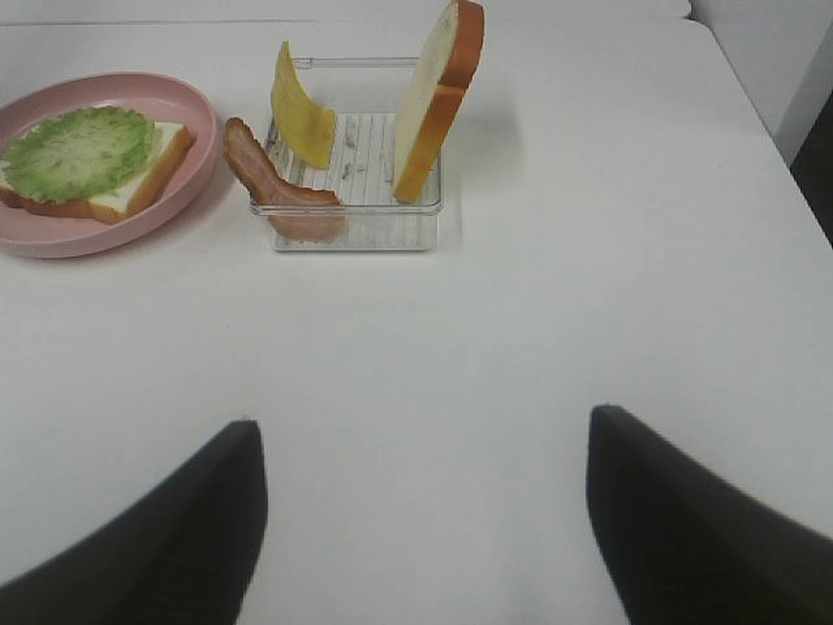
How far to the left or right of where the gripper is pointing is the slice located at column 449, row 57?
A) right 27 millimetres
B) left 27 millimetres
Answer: A
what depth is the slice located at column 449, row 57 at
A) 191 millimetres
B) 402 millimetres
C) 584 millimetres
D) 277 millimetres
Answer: B
